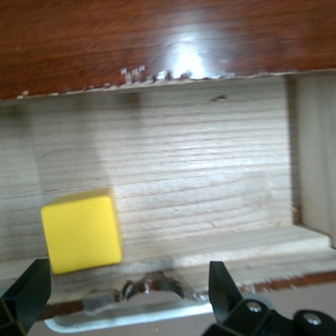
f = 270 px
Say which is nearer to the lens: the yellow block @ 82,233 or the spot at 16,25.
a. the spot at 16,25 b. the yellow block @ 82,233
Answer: a
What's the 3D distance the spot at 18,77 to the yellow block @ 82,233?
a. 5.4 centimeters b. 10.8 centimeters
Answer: b
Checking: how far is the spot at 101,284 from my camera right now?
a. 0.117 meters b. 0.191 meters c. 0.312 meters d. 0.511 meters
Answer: b
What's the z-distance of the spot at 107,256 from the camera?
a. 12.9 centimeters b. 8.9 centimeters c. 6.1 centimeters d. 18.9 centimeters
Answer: d
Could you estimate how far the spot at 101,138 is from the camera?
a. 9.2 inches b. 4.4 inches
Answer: a
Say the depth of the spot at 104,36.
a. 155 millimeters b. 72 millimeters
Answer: a
